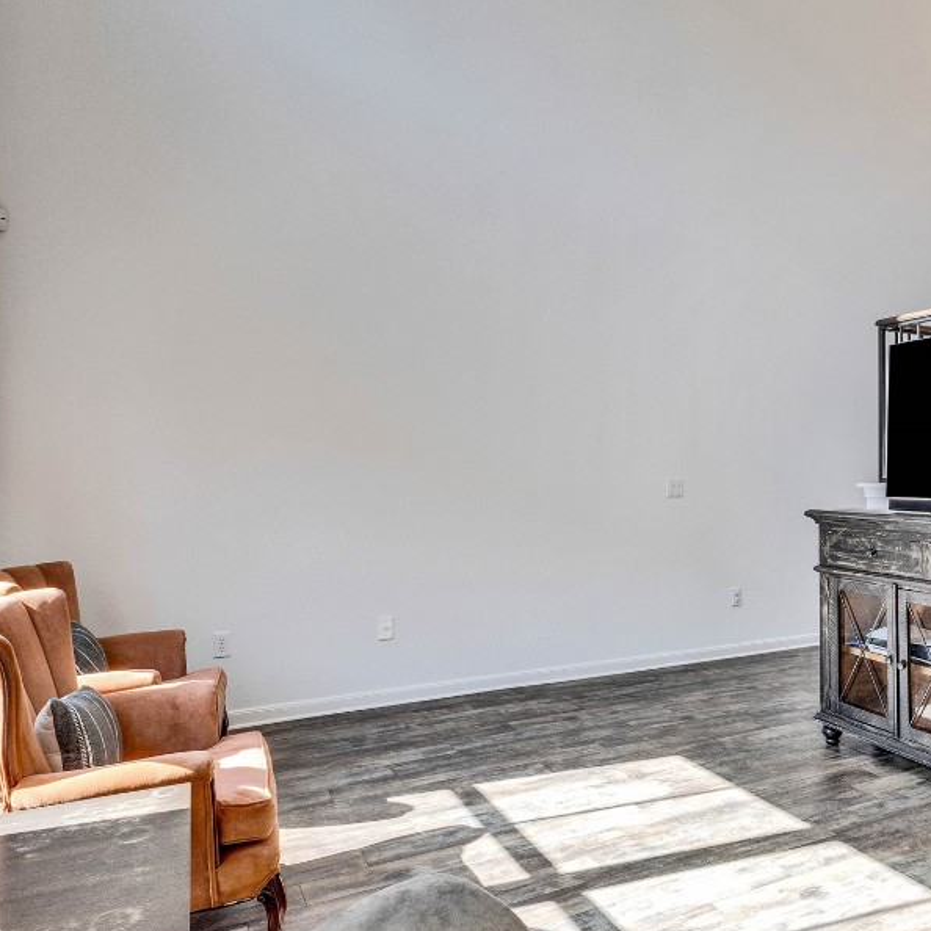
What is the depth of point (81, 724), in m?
2.201
